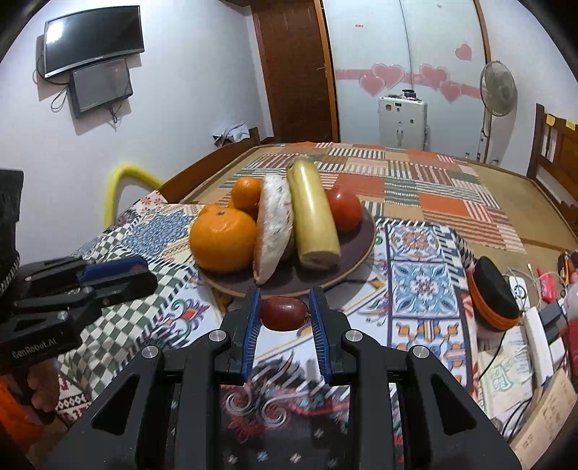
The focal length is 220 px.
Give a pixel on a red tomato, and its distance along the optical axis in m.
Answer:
(344,208), 0.214 m

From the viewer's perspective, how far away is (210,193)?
0.88 meters

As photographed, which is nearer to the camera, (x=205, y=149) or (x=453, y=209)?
(x=453, y=209)

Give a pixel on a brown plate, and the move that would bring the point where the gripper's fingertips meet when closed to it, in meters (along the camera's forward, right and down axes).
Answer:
(358, 252), offset (0.066, 0.067, -0.025)

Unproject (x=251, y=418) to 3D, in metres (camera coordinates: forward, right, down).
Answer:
(0.111, -0.020, 0.117)

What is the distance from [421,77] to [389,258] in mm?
2010

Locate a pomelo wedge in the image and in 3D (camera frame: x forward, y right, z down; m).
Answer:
(274, 231), at (0.171, -0.006, -0.007)

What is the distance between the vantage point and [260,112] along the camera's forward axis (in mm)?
2515

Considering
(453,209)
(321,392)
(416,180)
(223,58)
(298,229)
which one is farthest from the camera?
(223,58)

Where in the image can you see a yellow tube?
(126,170)

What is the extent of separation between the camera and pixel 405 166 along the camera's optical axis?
33.26 inches

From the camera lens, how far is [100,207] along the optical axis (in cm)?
97.0

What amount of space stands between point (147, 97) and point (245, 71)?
1450mm

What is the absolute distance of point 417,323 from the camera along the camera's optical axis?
0.15 meters

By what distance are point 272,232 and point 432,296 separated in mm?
153

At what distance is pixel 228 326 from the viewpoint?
85 mm

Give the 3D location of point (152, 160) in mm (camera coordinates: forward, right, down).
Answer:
(1283, -891, -549)

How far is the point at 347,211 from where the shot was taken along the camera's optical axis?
0.21 meters

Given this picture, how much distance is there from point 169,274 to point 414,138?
172.1 centimetres

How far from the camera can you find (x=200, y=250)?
186mm

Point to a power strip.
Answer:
(537, 325)

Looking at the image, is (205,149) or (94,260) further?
(205,149)

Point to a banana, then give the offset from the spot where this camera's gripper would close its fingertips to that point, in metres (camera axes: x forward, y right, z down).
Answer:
(314,213), offset (0.057, 0.025, -0.059)
